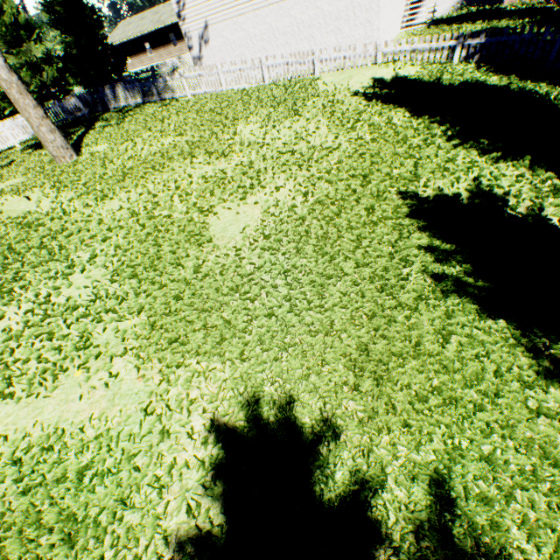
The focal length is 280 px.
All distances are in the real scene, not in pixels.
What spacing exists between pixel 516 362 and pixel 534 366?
156mm

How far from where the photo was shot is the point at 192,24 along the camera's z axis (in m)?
14.6

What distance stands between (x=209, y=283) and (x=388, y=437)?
3.00 metres

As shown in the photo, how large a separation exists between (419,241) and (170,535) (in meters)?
4.51

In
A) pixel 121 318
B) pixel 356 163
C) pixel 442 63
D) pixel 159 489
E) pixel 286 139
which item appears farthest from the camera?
pixel 442 63

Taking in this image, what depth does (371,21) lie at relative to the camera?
38.5 ft

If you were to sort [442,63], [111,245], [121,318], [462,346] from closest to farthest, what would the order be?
[462,346]
[121,318]
[111,245]
[442,63]

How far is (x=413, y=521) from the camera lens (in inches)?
87.7

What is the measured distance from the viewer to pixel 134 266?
4711 millimetres

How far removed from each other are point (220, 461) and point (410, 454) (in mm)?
1775

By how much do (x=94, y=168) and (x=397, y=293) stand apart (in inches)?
405

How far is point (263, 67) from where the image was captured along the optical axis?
13039mm

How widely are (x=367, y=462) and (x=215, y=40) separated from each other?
1916cm

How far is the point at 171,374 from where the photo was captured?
3316mm

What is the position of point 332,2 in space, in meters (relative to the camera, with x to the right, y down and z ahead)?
(2.20, -11.73, 11.82)

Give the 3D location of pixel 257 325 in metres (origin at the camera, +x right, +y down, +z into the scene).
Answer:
(-0.29, 0.58, 3.59)

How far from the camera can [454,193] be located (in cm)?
494

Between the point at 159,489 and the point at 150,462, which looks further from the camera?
the point at 150,462

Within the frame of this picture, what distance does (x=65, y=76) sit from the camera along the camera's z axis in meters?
25.1

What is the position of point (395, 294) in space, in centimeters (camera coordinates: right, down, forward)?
(152, 19, 368)

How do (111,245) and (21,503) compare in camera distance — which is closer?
(21,503)

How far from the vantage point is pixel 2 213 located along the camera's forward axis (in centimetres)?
822

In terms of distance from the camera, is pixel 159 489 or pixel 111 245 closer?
pixel 159 489
